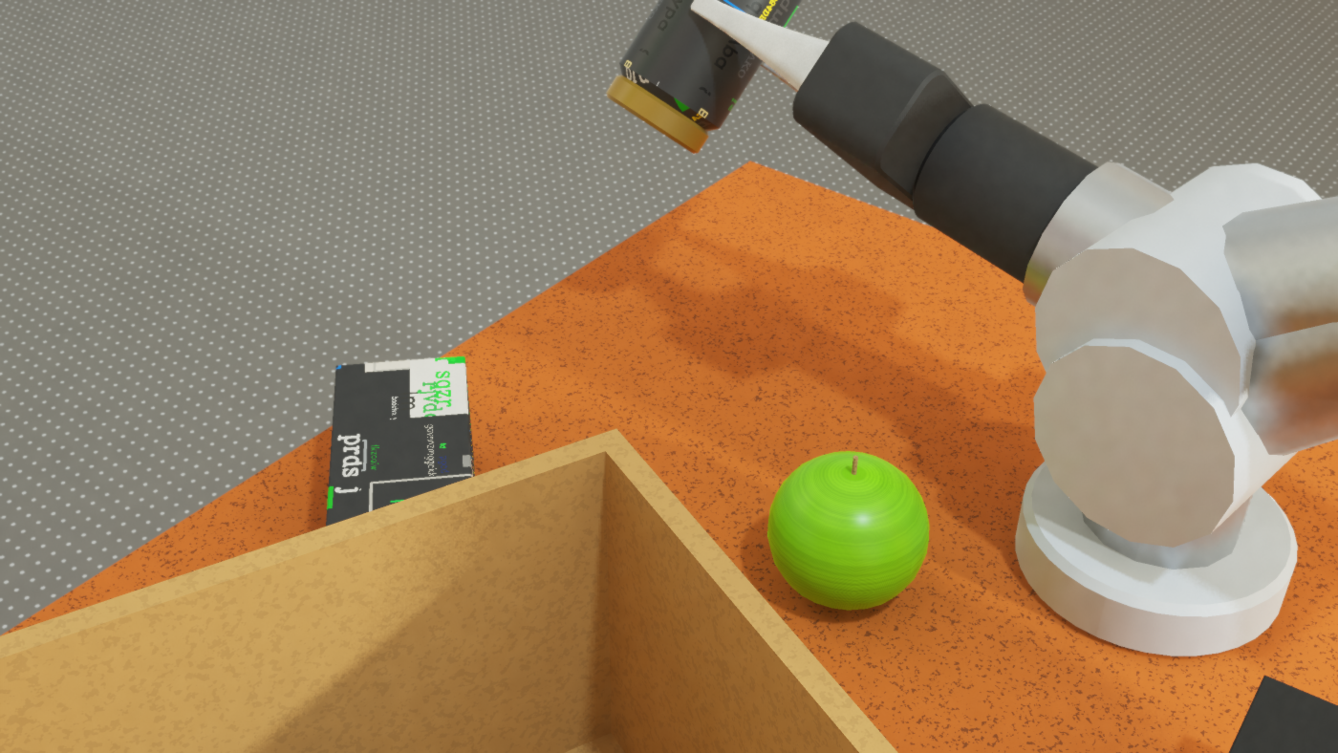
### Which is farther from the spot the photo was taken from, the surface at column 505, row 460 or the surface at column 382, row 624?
the surface at column 505, row 460

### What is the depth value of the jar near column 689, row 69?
82.0 cm

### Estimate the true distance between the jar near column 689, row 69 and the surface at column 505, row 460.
24.3 cm

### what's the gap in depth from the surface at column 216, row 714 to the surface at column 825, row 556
15.6 cm

